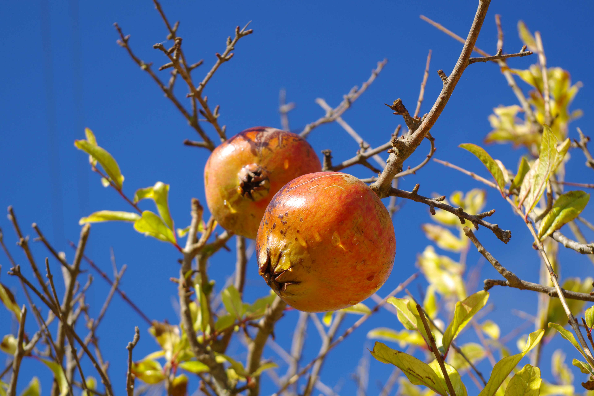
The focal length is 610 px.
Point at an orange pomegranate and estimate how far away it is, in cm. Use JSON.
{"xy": [325, 243], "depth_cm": 33.3}
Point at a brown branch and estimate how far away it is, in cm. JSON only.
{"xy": [455, 211], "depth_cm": 35.0}
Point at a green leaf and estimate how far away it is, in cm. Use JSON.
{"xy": [464, 315], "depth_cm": 37.4}
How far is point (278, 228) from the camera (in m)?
0.344
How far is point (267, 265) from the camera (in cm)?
34.7
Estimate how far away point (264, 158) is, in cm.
42.5
